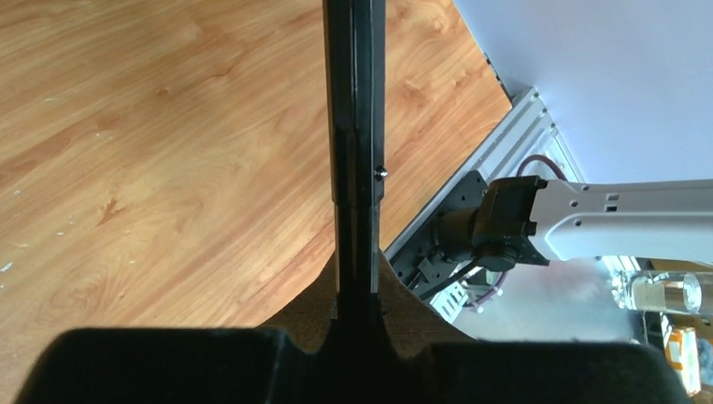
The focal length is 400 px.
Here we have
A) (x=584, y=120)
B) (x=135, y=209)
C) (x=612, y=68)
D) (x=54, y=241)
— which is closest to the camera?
(x=54, y=241)

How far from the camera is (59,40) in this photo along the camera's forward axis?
1.051 feet

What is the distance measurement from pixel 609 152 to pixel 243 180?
1.869 ft

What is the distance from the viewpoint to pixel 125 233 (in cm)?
33.0

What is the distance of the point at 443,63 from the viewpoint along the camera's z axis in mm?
545

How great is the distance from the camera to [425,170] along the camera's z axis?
0.507 m

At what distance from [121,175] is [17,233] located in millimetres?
80

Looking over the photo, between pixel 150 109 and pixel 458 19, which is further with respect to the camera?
pixel 458 19

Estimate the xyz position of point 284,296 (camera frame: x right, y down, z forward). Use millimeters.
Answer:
(-70, 92, 393)

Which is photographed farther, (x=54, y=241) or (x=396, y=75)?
(x=396, y=75)

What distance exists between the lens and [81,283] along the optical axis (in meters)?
0.310

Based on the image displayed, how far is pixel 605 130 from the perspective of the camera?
613mm

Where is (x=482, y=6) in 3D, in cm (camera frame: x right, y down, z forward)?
(18.7, -29.0, 59.3)

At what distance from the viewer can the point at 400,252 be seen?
468mm

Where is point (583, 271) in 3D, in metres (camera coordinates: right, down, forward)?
(0.376, 0.115, 0.658)

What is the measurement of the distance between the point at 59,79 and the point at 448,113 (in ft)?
1.376

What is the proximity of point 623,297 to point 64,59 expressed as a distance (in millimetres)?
847

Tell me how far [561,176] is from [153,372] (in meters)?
0.671

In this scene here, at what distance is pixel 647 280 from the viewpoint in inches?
26.51

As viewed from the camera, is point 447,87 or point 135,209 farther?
point 447,87

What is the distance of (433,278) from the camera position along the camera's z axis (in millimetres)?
476

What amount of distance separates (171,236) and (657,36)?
1.967 feet

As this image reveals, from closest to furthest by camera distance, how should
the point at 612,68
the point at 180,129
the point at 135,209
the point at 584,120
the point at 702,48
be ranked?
the point at 135,209 → the point at 180,129 → the point at 702,48 → the point at 612,68 → the point at 584,120
